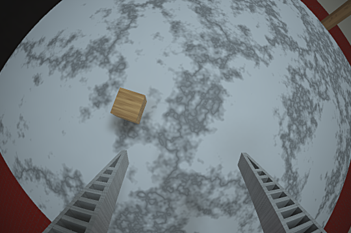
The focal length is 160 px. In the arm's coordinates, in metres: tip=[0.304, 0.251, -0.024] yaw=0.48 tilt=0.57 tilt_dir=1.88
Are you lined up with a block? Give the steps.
Block: at (128, 105)
Going straight down, the gripper lands at: (175, 153)
Offset right in the picture: about -0.054 m
Offset up in the picture: about 0.050 m
Picture right, in the arm's axes = (cos(yaw), sin(yaw)) = (cos(0.48), sin(0.48)) = (0.887, 0.462)
Picture up, in the arm's axes = (-sin(yaw), cos(yaw)) = (-0.462, 0.887)
Move = offset right * picture right + offset up * picture up = -0.054 * (0.887, 0.462) + 0.050 * (-0.462, 0.887) = (-0.071, 0.019) m
Target = tip + move = (0.304, 0.251) + (-0.071, 0.019) = (0.233, 0.270) m
Length of the move = sqrt((-0.071)^2 + 0.019^2) = 0.073 m
Lined up (within 0.02 m)? 0.073 >= 0.02, so no
